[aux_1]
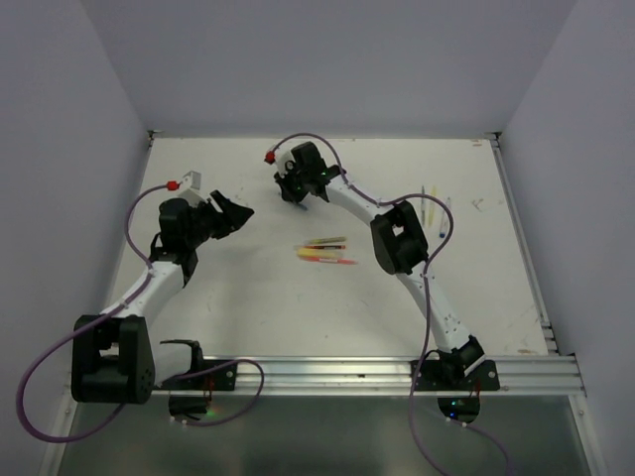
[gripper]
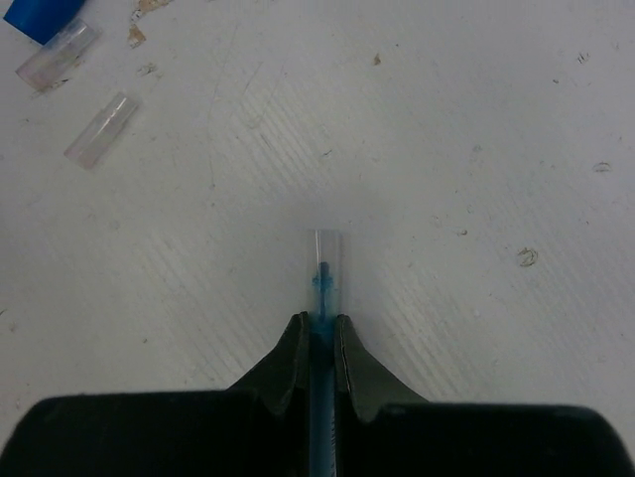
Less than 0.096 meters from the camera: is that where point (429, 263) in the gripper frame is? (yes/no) No.
